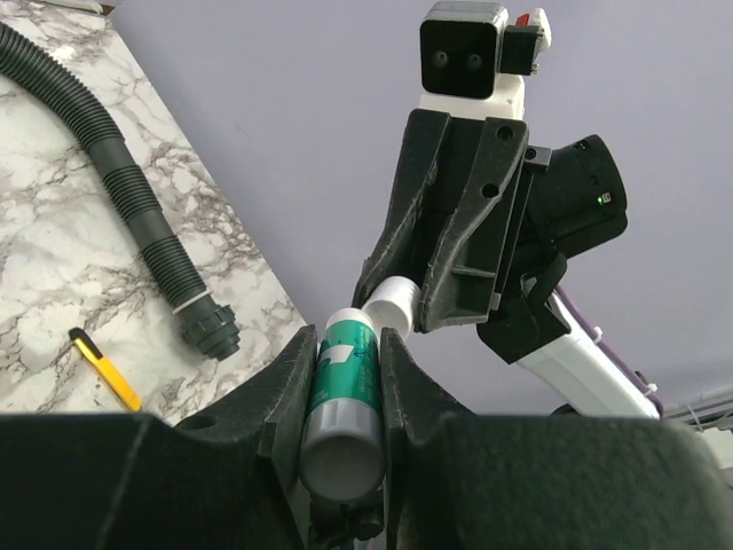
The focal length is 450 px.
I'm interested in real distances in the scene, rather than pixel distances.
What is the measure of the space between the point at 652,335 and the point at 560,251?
0.527m

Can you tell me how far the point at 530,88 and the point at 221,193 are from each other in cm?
51.5

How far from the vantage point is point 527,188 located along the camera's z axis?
0.240 m

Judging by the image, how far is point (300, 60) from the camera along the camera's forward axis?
692 mm

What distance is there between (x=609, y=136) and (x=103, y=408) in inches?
28.14

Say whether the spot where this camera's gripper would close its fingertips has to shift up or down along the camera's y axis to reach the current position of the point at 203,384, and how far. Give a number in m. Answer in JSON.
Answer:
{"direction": "down", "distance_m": 0.111}

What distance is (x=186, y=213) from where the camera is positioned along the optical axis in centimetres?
66.3

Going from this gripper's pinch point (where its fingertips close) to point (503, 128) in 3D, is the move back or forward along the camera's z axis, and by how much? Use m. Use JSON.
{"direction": "forward", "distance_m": 0.074}

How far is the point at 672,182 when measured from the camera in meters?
0.636

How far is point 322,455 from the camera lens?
94 mm

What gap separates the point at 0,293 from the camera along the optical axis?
0.401 m

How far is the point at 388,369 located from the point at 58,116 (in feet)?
1.992

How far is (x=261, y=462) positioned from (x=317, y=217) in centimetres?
72.5

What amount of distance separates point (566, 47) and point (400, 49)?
0.229 m

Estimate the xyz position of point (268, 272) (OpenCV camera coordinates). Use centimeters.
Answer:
(-17.8, -1.5, 78.6)

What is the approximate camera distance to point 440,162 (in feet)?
0.788

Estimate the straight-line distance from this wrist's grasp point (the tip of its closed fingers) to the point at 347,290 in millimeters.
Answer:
668

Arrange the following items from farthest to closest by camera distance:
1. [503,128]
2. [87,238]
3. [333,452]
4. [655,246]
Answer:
[655,246] > [87,238] > [503,128] > [333,452]

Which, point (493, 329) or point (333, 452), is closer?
point (333, 452)

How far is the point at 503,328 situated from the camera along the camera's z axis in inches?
13.42

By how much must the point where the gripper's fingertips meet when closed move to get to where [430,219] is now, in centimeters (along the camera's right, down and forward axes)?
(3.8, -5.1, 8.9)

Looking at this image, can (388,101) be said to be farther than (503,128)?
Yes

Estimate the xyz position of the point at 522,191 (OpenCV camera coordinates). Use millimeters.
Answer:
(82, -48, 241)

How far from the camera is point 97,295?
0.484 metres

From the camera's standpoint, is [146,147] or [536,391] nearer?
[146,147]

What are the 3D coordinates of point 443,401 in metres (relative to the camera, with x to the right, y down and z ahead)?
(0.014, 0.023, 0.086)

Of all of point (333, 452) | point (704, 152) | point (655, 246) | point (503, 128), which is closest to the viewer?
point (333, 452)
